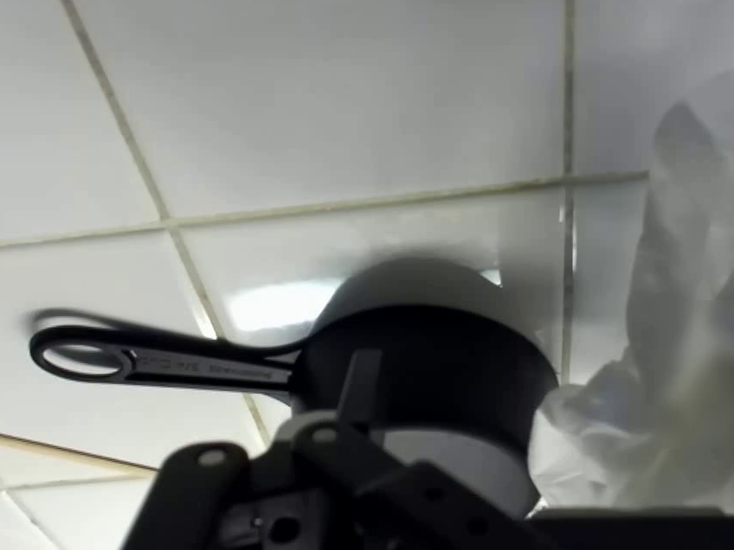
1. What is the true 3D distance from the measuring cup at (x=434, y=369) to the countertop at (x=363, y=105)?
~7.5 centimetres
2. Between the wad at (x=711, y=408) and the measuring cup at (x=434, y=369), which is further from where the shot was taken?
the measuring cup
3. i need the depth for the countertop at (x=363, y=105)
Roughly 15.8 centimetres from the viewpoint.
4. Length of the straight line joining the point at (x=550, y=306) and the wad at (x=711, y=408)?
Roughly 6.8 centimetres in a straight line.
5. What's the camera's distance to the point at (x=22, y=322)?
It's about 21.1 centimetres away.
6. From where this photo was taken, how far away is the point at (x=114, y=402)?
That's 23.2 centimetres.
7. distance camera the point at (x=228, y=82)
I'd say 15.8 centimetres.
8. Of the two, the point at (x=622, y=16) and the point at (x=21, y=530), which one is farther back?
I think the point at (x=21, y=530).
